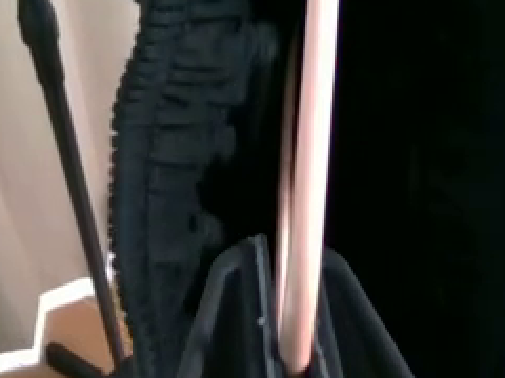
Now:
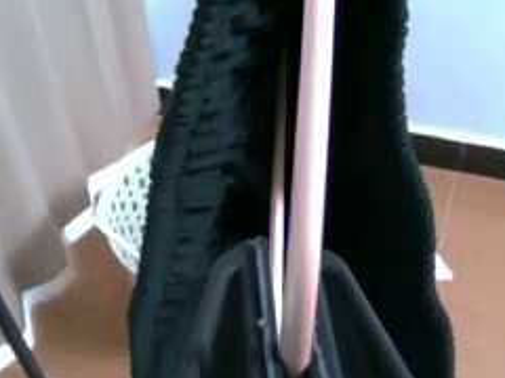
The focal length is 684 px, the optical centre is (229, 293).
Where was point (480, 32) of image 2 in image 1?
out of view
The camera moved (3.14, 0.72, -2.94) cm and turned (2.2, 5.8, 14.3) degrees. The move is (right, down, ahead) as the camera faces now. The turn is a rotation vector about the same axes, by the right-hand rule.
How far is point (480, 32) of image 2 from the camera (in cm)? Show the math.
Match in image 1: out of view, so can't triangulate
Estimated depth ≈ 141.6 cm
